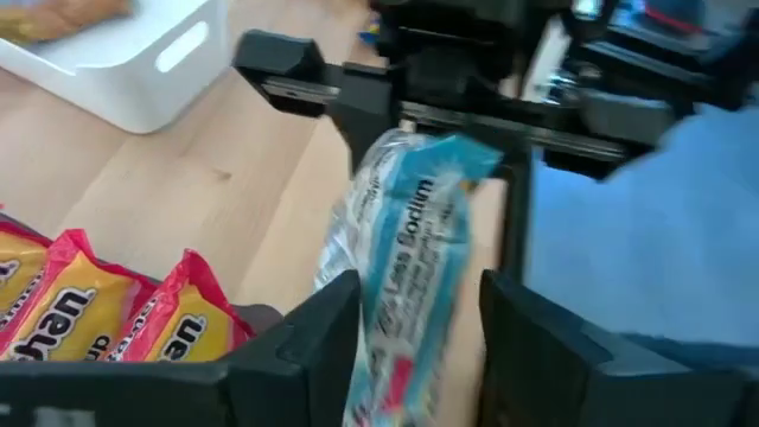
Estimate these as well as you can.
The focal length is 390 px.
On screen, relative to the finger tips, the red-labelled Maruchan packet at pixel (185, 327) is lower.
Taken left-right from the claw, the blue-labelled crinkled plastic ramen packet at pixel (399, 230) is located 5 mm to the left.
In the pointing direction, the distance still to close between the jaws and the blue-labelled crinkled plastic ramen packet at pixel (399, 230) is 8 mm.
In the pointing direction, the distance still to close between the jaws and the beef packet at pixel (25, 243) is 70 mm.
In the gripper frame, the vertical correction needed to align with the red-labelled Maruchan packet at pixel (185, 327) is 54 mm down.
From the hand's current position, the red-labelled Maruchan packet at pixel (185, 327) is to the left.
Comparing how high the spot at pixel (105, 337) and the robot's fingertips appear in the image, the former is lower.
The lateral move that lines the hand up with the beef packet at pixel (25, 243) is 182 mm to the left.
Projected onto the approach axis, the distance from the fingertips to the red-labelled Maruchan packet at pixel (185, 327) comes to 53 mm.
